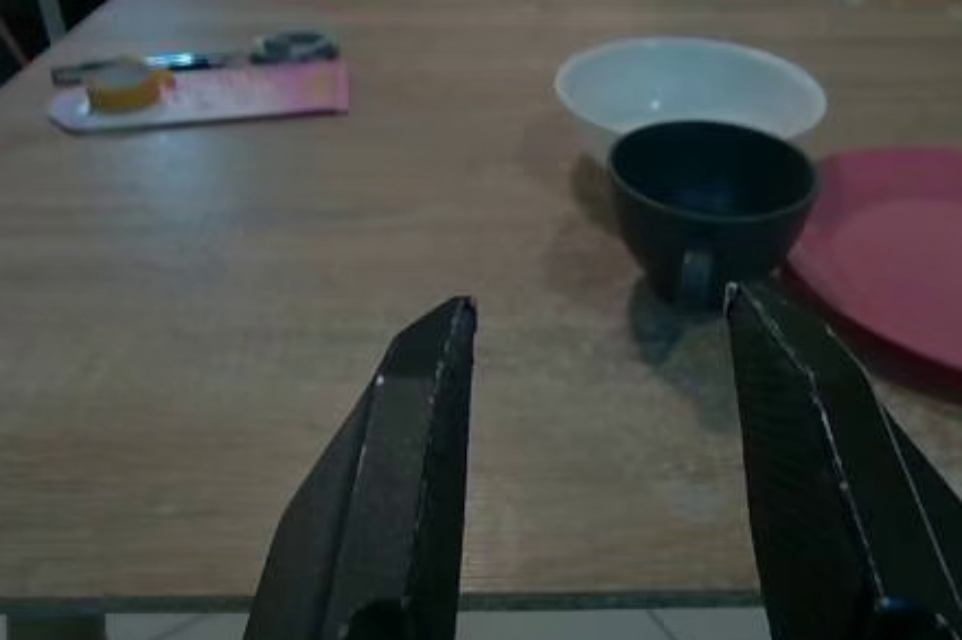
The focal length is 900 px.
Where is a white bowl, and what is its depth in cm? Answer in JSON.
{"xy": [627, 84], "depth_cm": 53.1}
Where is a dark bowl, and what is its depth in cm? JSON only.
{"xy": [730, 183], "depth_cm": 40.8}
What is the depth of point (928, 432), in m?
0.328
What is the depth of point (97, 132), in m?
0.536
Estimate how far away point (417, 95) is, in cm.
58.8
